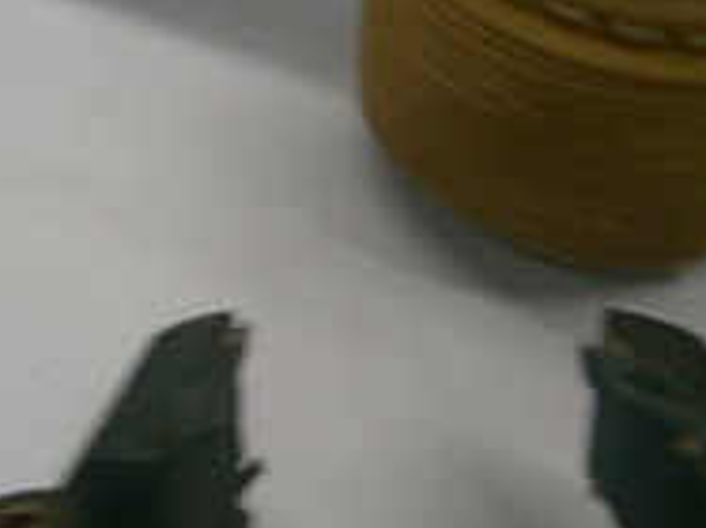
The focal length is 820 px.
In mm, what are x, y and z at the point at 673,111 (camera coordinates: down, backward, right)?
(-20, -111, 43)

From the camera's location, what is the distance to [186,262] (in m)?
0.15

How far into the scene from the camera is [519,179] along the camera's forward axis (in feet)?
0.42

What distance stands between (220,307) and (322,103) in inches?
2.08

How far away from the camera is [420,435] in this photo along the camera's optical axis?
0.428ft

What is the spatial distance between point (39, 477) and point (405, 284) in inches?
2.74

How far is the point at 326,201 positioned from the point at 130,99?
0.173 feet

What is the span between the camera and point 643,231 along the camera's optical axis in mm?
128

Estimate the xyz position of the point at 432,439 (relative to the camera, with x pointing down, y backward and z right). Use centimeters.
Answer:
(2.8, -13.0, 1.3)

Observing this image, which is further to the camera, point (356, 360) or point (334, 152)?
point (334, 152)

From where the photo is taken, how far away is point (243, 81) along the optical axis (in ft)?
0.59

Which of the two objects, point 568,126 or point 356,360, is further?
point 356,360

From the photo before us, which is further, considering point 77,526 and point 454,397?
point 454,397

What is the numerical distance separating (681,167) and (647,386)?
46 mm

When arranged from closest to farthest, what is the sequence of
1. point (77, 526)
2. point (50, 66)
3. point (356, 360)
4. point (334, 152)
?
point (77, 526) → point (356, 360) → point (334, 152) → point (50, 66)

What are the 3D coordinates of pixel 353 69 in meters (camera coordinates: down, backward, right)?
(-0.041, -0.180, 0.000)

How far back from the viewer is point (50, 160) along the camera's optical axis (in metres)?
0.17

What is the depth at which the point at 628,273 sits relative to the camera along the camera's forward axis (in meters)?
0.15

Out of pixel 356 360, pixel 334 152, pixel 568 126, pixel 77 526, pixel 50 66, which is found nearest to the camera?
pixel 77 526

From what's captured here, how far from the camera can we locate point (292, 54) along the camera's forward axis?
0.604ft

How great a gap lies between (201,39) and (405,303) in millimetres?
84

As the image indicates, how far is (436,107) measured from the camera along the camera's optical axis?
0.13 meters

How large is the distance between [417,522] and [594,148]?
0.06 meters
